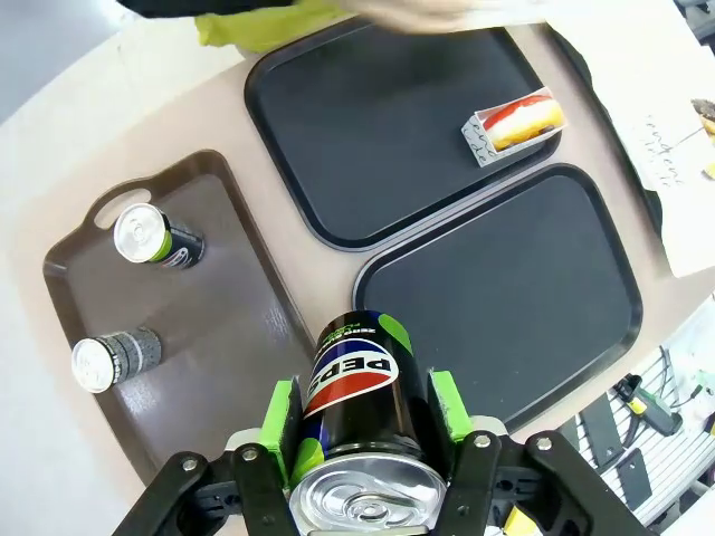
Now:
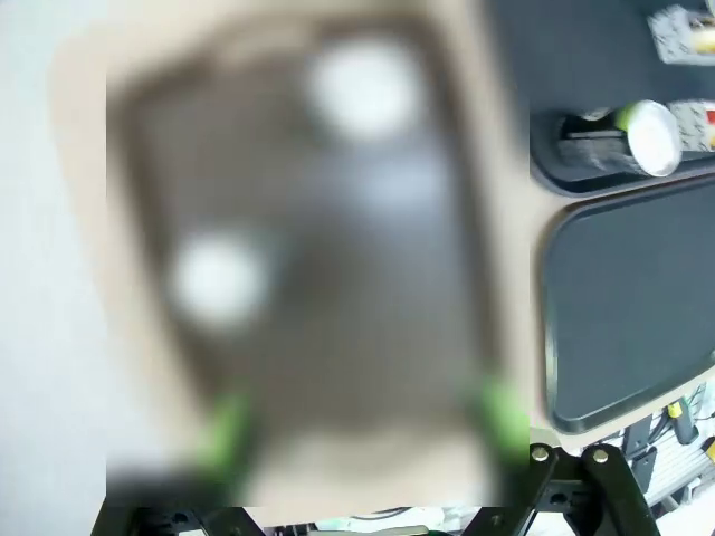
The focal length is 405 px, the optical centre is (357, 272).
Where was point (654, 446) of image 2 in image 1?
[634, 448]
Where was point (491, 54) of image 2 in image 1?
[269, 163]
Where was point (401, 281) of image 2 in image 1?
[247, 354]
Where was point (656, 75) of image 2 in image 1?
[434, 110]
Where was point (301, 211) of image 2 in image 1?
[167, 318]
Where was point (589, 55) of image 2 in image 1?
[356, 126]
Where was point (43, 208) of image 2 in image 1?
[20, 344]
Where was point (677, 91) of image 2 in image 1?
[464, 113]
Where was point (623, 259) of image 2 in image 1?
[448, 286]
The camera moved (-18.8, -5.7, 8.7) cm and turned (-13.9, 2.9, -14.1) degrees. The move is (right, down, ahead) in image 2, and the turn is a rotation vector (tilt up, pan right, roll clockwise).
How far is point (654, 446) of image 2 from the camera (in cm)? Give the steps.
Same point in image 1: (634, 448)
Lens distortion: too large to triangulate
Depth by eye ≈ 62.6 cm
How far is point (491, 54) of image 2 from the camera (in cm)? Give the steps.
Same point in image 1: (269, 163)
Lens distortion: too large to triangulate
Depth by eye ≈ 29.9 cm
